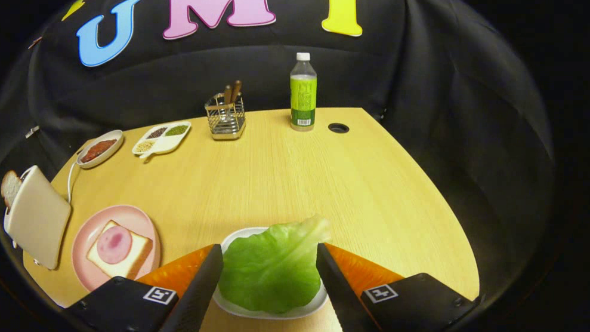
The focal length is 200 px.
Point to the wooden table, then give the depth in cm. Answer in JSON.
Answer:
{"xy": [279, 186], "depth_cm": 32.9}

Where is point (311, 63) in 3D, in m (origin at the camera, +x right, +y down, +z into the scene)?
(0.066, -0.407, 0.595)

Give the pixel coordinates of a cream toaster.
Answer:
(39, 224)

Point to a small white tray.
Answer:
[243, 312]

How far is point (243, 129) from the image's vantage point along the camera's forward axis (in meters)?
0.495

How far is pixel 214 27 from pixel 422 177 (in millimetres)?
734

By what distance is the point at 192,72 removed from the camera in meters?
0.514

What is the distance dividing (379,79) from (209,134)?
27.32 inches

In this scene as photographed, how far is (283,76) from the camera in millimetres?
605

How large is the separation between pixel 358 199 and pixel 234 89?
1.064 feet

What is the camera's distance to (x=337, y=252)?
0.126m

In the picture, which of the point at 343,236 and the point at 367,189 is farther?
the point at 367,189

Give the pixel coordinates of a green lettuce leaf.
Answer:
(272, 266)

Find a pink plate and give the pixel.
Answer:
(85, 240)

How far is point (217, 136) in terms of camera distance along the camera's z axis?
1.491ft

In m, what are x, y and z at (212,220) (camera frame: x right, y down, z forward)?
(-0.123, 0.093, 0.264)

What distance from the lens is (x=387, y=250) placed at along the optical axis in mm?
220

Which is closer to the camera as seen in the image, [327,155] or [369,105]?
[327,155]

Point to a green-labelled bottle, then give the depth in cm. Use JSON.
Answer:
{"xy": [303, 93], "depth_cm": 41.6}

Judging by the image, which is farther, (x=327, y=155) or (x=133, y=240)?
(x=327, y=155)

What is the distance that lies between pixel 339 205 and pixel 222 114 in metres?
0.348

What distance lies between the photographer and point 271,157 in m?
0.402

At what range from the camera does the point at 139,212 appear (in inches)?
9.26
